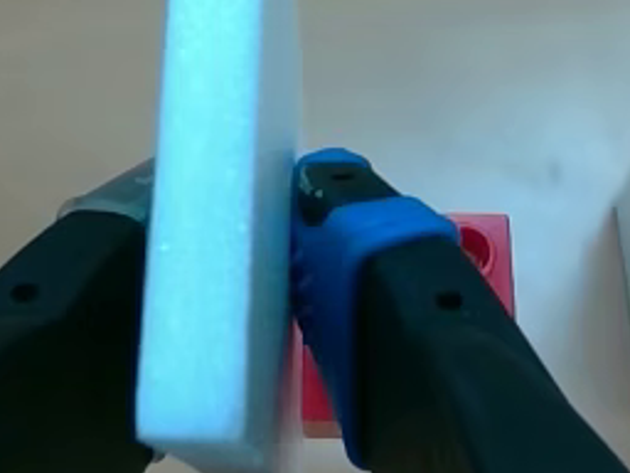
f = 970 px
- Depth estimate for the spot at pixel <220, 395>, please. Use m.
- 0.080 m
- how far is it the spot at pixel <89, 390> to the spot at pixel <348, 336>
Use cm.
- 2.6 cm
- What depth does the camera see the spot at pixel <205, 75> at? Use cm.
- 8.5 cm
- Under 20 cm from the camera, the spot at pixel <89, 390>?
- Yes
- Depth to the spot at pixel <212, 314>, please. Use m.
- 0.082 m
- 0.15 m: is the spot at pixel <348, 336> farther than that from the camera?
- No
